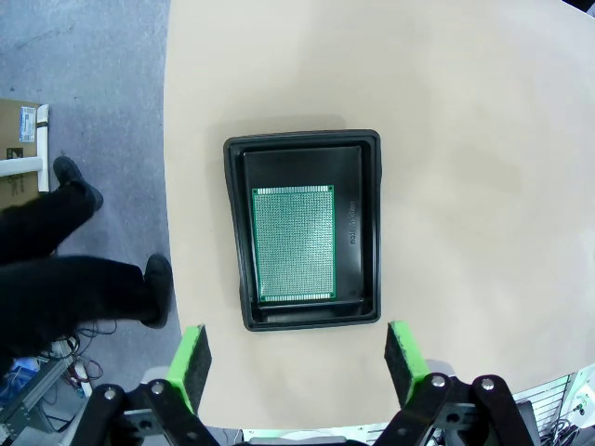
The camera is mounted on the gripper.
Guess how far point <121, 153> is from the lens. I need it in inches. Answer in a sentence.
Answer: Point <121, 153> has a depth from the camera of 44.4in.
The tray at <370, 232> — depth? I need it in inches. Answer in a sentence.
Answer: The distance from the camera to the tray at <370, 232> is 12.2in.
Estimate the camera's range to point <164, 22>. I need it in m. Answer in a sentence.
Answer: The distance between the lens and point <164, 22> is 1.018m.
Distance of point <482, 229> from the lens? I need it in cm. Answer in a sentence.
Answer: The camera sees point <482, 229> at a depth of 34.1cm.
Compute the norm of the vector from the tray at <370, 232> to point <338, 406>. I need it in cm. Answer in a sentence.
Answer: distance from the tray at <370, 232> to point <338, 406> is roughly 23.9cm
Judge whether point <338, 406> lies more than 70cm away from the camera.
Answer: no
